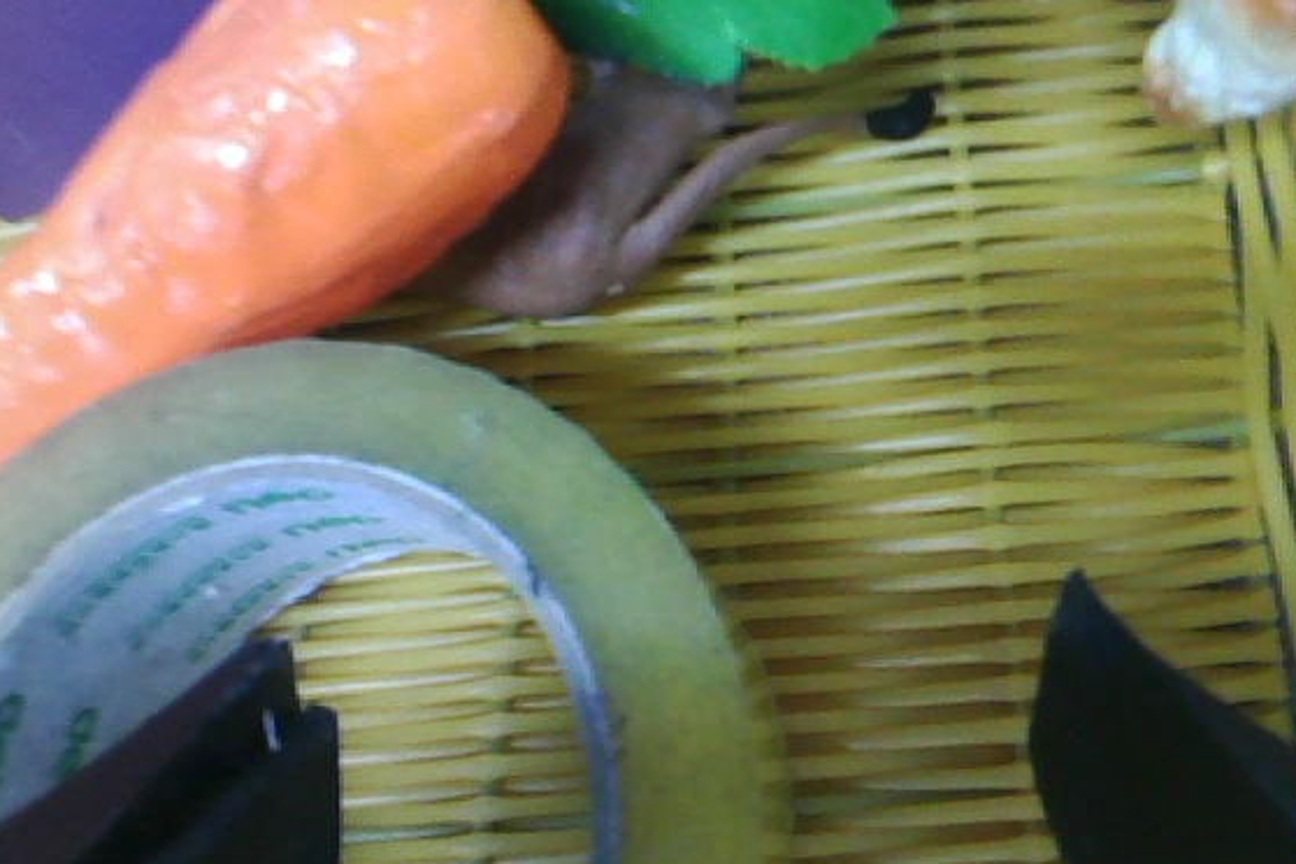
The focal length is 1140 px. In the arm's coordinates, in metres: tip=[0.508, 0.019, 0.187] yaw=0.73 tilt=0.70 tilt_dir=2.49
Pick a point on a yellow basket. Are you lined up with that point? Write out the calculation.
Yellow basket: at (992, 356)
Going straight down, the gripper lands at: (686, 716)
Gap right in the image ≈ 0.041 m
Gap up in the image ≈ 0.055 m
Image right, in the arm's axes = (cos(yaw), sin(yaw)) = (cos(0.73), sin(0.73)) = (0.745, 0.667)
Image up, in the arm's axes = (-sin(yaw), cos(yaw)) = (-0.667, 0.745)
Move = gap right × image right + gap up × image up = 0.041 × (0.745, 0.667) + 0.055 × (-0.667, 0.745) = (-0.006, 0.068) m
Goal = tip + move = (0.508, 0.019) + (-0.006, 0.068) = (0.502, 0.087) m
Length of the move = √((-0.006)² + 0.068²) = 0.068 m
Lined up (within 0.02 m)? 0.068 ≥ 0.02, so no
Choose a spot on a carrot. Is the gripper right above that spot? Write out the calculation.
Carrot: at (368, 91)
Going straight down, the gripper lands at: (686, 716)
Gap right in the image ≈ -0.034 m
Gap up in the image ≈ 0.071 m
Image right, in the arm's axes = (cos(yaw), sin(yaw)) = (cos(0.73), sin(0.73)) = (0.745, 0.667)
Image up, in the arm's axes = (-sin(yaw), cos(yaw)) = (-0.667, 0.745)
Move = gap right × image right + gap up × image up = -0.034 × (0.745, 0.667) + 0.071 × (-0.667, 0.745) = (-0.073, 0.030) m
Goal = tip + move = (0.508, 0.019) + (-0.073, 0.030) = (0.435, 0.049) m
Length of the move = √((-0.073)² + 0.030²) = 0.079 m
Lined up (within 0.02 m)? 0.079 ≥ 0.02, so no
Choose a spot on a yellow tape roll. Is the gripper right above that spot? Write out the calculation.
Yellow tape roll: at (119, 556)
Going straight down, the gripper lands at: (686, 716)
Gap right in the image ≈ -0.070 m
Gap up in the image ≈ 0.021 m
Image right, in the arm's axes = (cos(yaw), sin(yaw)) = (cos(0.73), sin(0.73)) = (0.745, 0.667)
Image up, in the arm's axes = (-sin(yaw), cos(yaw)) = (-0.667, 0.745)
Move = gap right × image right + gap up × image up = -0.070 × (0.745, 0.667) + 0.021 × (-0.667, 0.745) = (-0.066, -0.031) m
Goal = tip + move = (0.508, 0.019) + (-0.066, -0.031) = (0.442, -0.012) m
Length of the move = √((-0.066)² + (-0.031)²) = 0.073 m
Lined up (within 0.02 m)? 0.073 ≥ 0.02, so no
